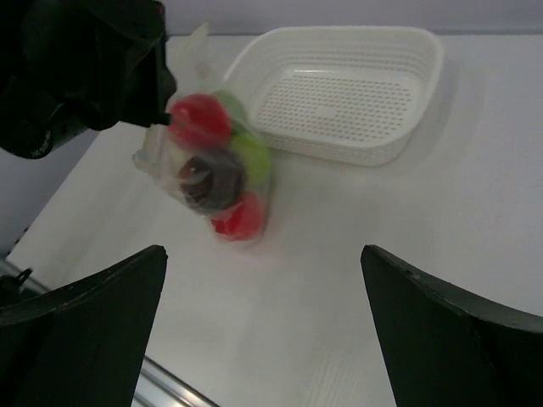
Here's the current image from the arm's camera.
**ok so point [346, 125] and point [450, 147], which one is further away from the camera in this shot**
point [346, 125]

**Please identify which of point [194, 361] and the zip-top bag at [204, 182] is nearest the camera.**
the zip-top bag at [204, 182]

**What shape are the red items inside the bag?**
roundish

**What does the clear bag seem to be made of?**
transparent plastic

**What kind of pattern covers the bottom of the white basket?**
a grid of small holes

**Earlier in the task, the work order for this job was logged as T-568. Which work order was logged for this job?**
T-568

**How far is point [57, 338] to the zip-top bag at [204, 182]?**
approx. 315 mm

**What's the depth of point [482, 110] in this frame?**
approx. 495 mm

